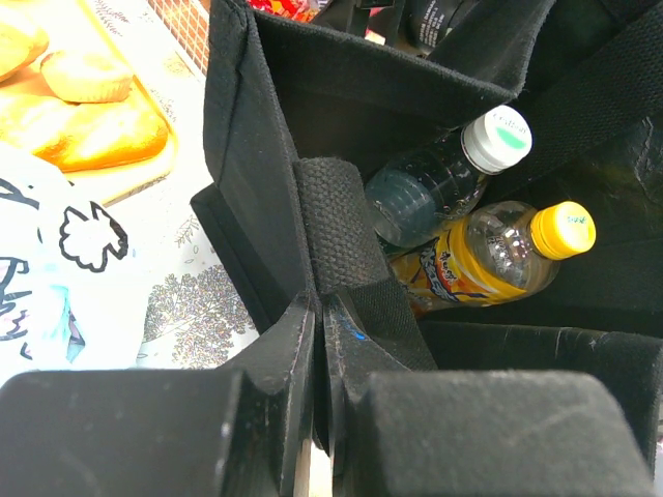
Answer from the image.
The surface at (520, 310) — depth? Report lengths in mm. Depth: 265 mm.
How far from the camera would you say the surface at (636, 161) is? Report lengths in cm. About 20.5 cm from the camera.
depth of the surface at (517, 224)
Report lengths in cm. Maybe 24.7 cm.
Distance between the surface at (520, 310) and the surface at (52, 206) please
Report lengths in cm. roughly 31.1 cm
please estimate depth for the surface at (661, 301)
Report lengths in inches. It's about 8.1 in away.
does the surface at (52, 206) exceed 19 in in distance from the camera No
